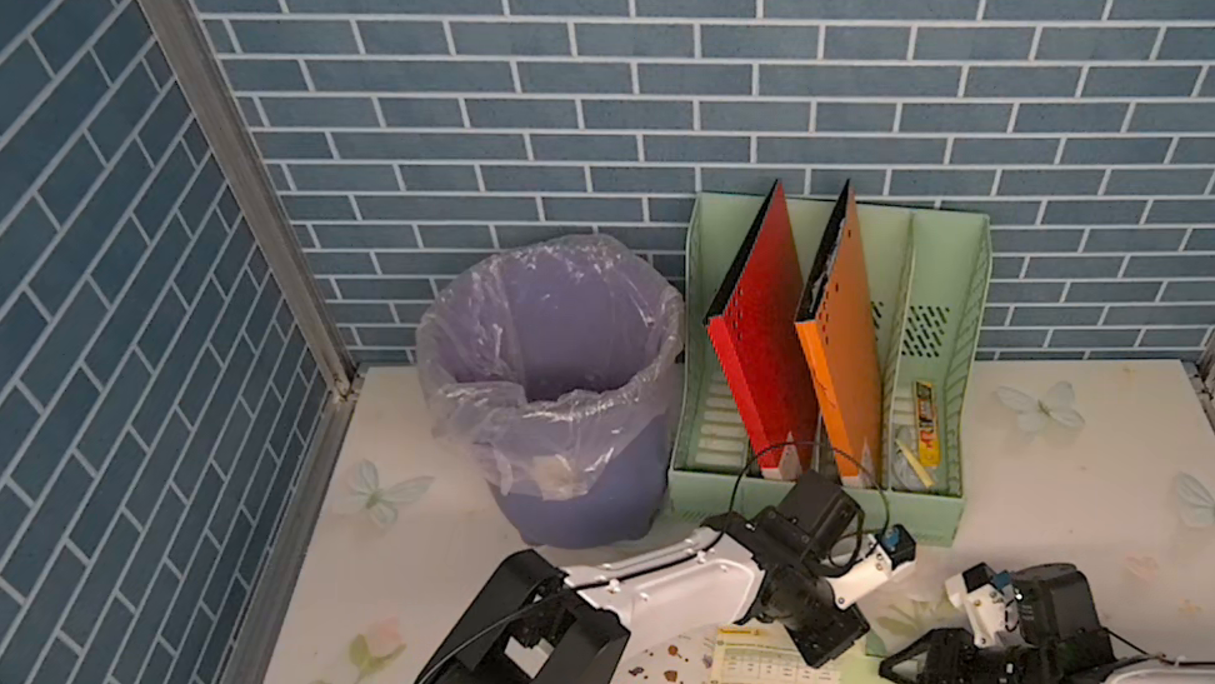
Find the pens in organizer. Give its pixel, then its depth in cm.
(928, 453), 112.9 cm
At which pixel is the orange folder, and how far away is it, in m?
(834, 316), 0.879 m
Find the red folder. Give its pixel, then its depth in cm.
(761, 330), 87.3 cm
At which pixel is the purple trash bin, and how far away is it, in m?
(550, 368), 1.040 m
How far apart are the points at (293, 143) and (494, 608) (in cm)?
71.0
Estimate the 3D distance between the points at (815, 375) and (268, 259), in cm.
68.3
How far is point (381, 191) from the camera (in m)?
1.060
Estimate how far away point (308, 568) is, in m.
1.042
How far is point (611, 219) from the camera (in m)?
1.085
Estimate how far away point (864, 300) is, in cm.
110.6
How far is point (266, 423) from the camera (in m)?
1.095
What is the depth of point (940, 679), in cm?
83.0
